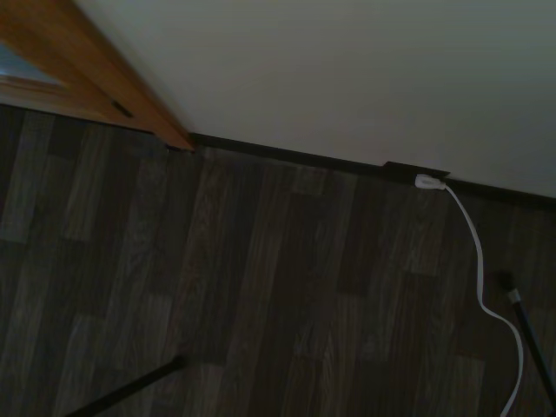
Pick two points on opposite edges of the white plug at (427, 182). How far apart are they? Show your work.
Physical size ≈ 6.9 cm
Opposite edges: (415, 180), (444, 185)
Size in the image = √((444 − 415)² + (185 − 180)²) = 29 px
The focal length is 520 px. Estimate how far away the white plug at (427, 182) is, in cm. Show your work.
Depth = focal length × physical size ÷ size in the image = 520 × 6.9 ÷ 29 = 123.7 cm
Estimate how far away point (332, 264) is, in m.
1.32
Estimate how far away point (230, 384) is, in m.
1.31
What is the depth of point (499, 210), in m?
1.33
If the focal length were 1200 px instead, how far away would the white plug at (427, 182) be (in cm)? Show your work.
Depth = focal length × physical size ÷ size in the image = 1200 × 6.9 ÷ 29 = 285.5 cm
